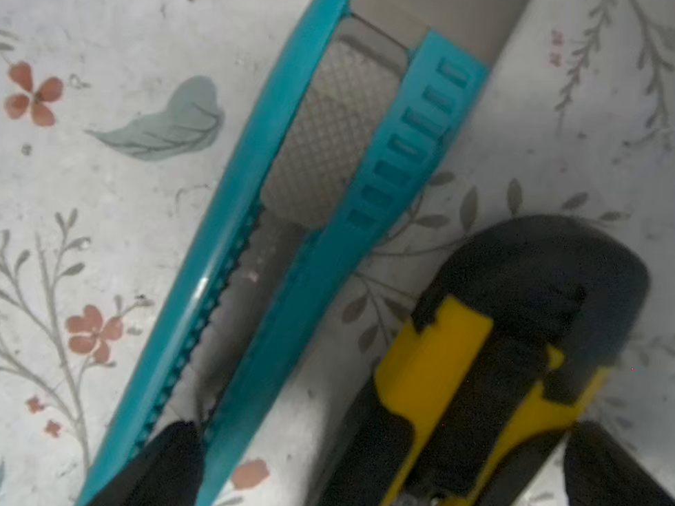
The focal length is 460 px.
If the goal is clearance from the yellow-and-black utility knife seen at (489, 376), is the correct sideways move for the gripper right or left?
left
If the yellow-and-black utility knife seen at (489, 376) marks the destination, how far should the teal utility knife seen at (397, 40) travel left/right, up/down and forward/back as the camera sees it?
right: 1.7 centimeters, down: 5.6 centimeters and forward: 0.5 centimeters
